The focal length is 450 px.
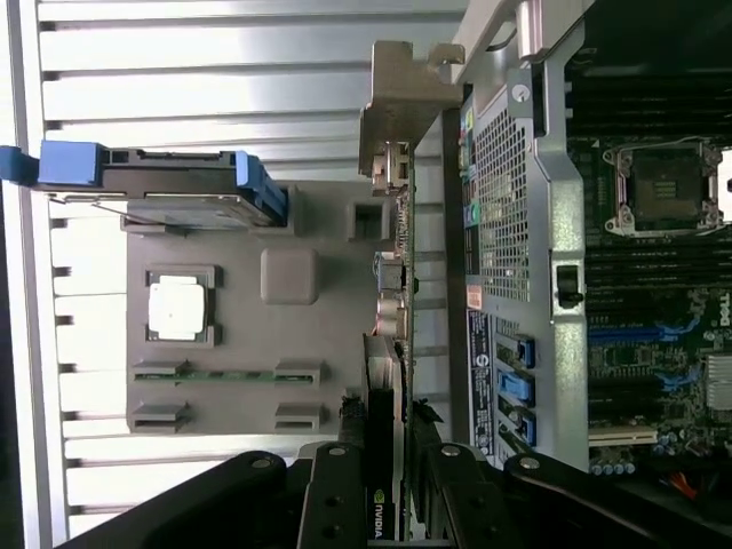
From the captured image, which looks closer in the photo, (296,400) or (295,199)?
(295,199)

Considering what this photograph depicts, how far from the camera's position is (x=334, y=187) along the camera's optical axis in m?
0.368

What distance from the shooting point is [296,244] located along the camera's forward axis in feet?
1.206

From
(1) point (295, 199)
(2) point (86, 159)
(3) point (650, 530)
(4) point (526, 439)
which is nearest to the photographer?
(3) point (650, 530)

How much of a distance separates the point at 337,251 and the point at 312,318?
59mm

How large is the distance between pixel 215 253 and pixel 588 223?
0.302 metres

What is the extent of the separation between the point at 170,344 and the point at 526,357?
26.4 cm

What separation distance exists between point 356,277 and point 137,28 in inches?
10.81

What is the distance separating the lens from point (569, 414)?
0.210m

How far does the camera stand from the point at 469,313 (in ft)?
1.187

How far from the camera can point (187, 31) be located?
369mm

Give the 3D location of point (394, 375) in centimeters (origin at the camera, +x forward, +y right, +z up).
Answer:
(14.0, 0.9, -3.0)

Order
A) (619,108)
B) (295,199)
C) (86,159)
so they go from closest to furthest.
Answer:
(86,159)
(295,199)
(619,108)

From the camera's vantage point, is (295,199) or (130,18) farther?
(130,18)

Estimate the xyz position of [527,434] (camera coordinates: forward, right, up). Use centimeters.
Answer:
(23.6, 8.6, -8.1)

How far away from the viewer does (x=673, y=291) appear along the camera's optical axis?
1.191 ft

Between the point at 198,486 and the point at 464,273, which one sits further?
the point at 464,273

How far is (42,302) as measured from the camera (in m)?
0.368

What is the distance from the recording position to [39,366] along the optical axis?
1.215 ft

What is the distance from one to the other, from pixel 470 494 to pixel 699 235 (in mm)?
381

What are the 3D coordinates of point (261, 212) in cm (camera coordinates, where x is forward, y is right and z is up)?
(26.4, -6.1, 4.0)

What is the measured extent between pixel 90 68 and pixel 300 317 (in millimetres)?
270

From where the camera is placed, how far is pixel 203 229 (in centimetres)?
35.8
